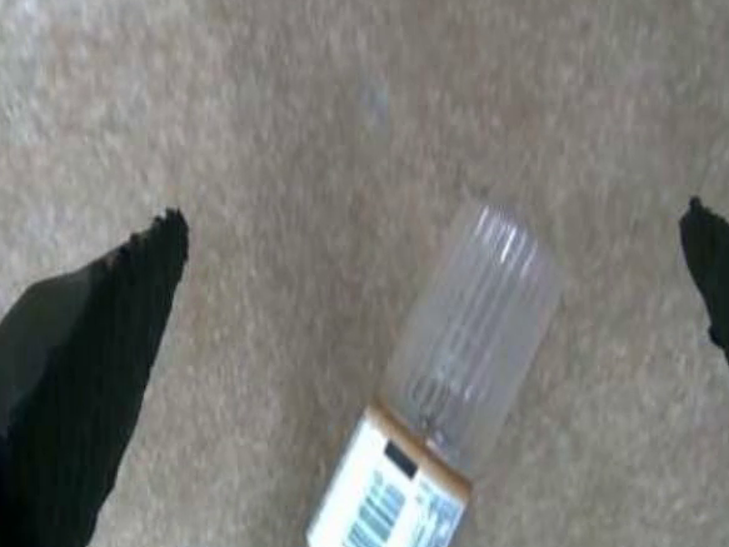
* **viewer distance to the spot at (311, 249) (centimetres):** 28.8
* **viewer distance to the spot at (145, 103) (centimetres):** 29.1
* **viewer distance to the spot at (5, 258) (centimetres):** 28.8
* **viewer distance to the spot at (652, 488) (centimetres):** 28.4
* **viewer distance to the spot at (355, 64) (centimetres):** 29.3
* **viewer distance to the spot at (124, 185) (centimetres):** 28.9
